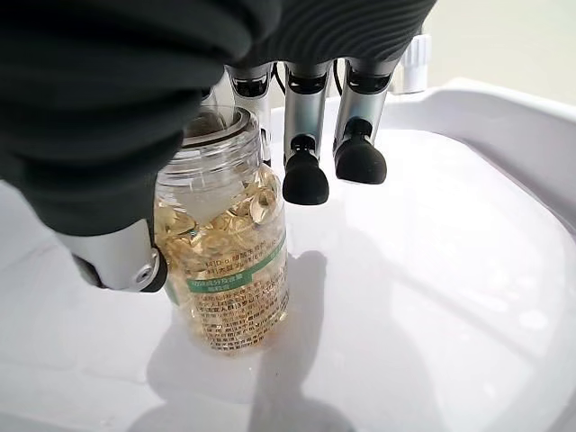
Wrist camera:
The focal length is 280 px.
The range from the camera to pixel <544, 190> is 178mm.
